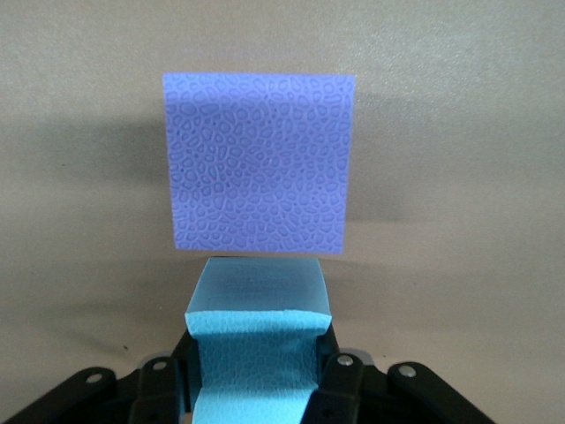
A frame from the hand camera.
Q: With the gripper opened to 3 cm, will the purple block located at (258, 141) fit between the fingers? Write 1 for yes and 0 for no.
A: 0
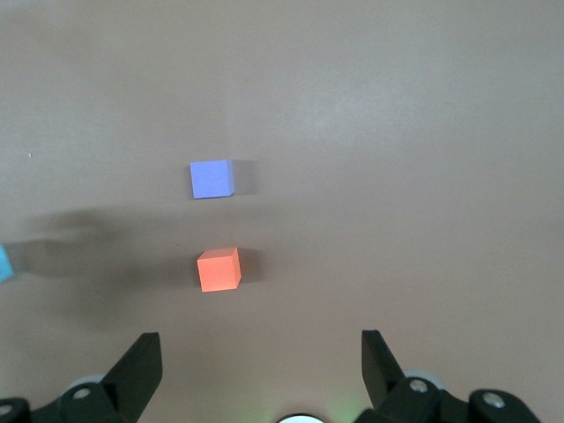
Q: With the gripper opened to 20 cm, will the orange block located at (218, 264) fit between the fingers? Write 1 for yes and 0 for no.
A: 1
